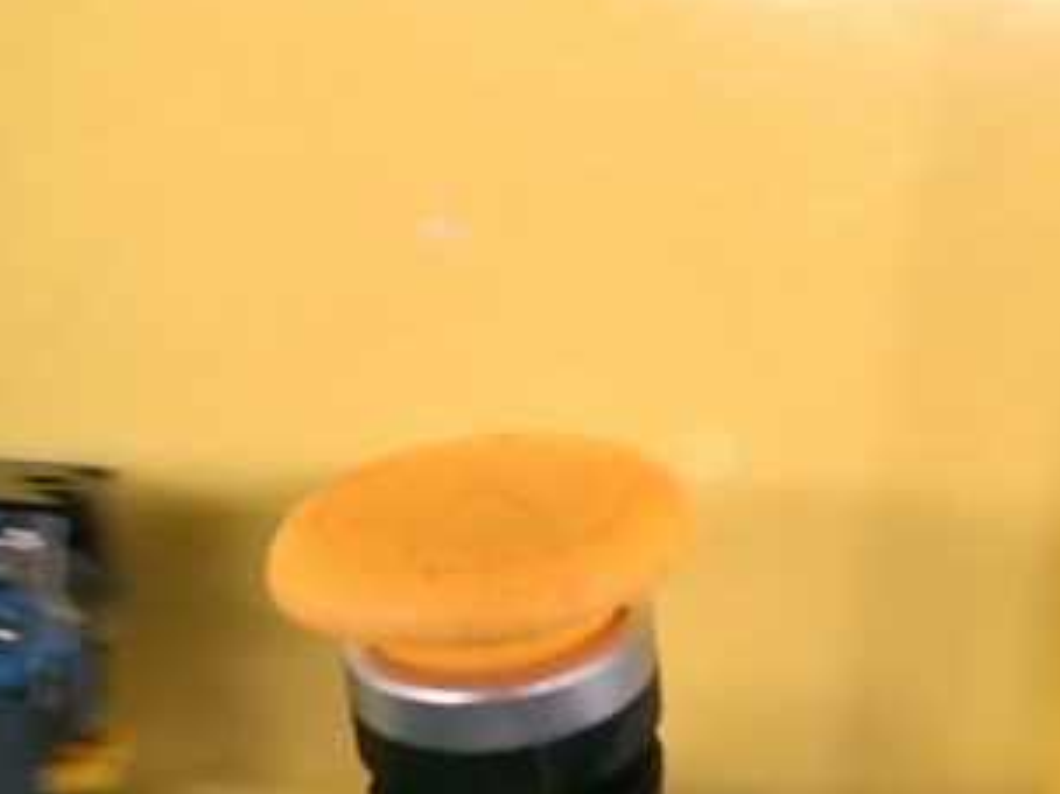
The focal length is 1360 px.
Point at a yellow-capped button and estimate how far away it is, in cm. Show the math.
Position in the image: (488, 582)
Edge pixels: (267, 559), (687, 559)
Span in pixels = 687 - 267 = 420 px
Real span ~ 4.0 cm
Distance = focal length * real span / span in pixels = 1360 * 4.0 / 420 = 13.0 cm
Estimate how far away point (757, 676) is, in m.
0.204
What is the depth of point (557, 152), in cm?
18.9
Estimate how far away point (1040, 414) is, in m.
0.202
